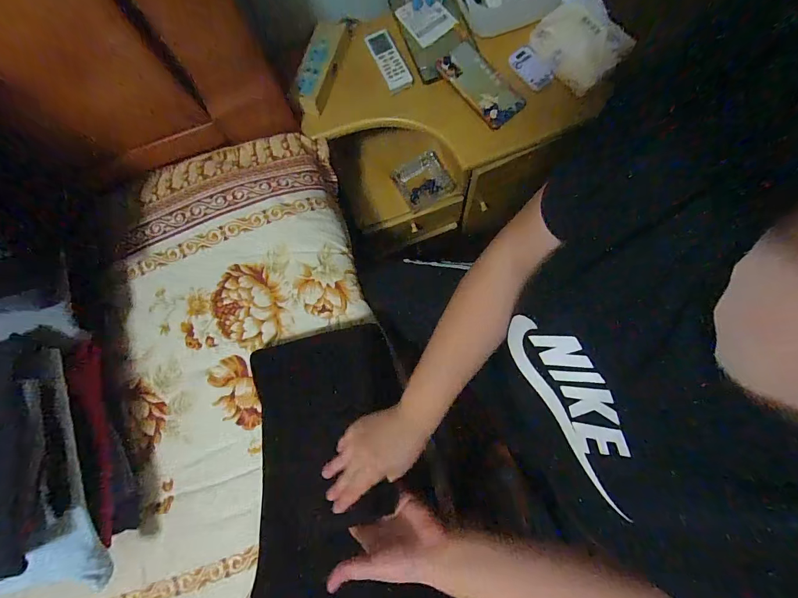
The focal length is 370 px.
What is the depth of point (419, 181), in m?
0.786
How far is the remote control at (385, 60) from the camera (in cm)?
66.2
